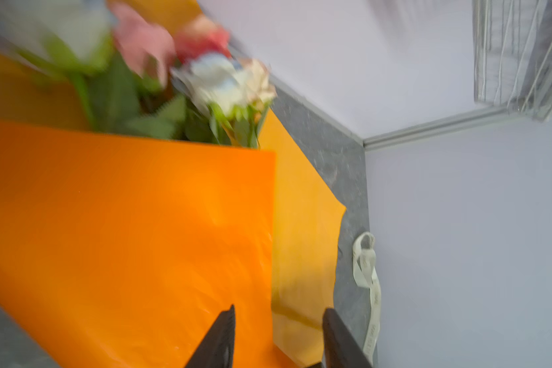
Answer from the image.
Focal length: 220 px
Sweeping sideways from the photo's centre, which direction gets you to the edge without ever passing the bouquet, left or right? right
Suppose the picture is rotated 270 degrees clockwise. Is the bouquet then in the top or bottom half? bottom
